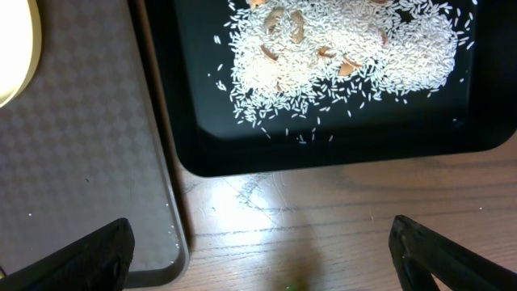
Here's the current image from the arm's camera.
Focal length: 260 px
<question>What's the distance from the claw tips to the black tray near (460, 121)? [inches] No need to be exact.</question>
<answer>10</answer>
